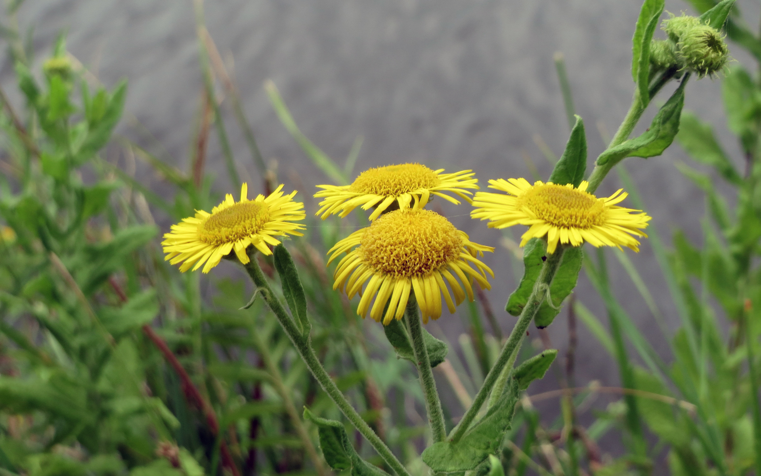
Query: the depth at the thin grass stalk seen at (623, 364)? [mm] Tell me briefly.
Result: The thin grass stalk seen at (623, 364) sits about 158 mm away.
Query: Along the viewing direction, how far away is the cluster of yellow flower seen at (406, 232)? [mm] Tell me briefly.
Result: 86 mm from the camera.
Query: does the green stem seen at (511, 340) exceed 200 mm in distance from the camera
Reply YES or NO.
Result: NO
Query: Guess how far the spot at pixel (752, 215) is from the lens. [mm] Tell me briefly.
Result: 186 mm from the camera.
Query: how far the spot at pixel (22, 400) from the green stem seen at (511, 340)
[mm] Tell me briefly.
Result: Straight line: 124 mm.
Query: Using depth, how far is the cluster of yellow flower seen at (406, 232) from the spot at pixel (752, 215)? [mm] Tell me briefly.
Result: Just about 142 mm.
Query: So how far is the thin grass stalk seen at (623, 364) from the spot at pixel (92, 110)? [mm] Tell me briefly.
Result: Around 143 mm, point to point.
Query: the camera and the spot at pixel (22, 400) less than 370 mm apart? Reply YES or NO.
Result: YES
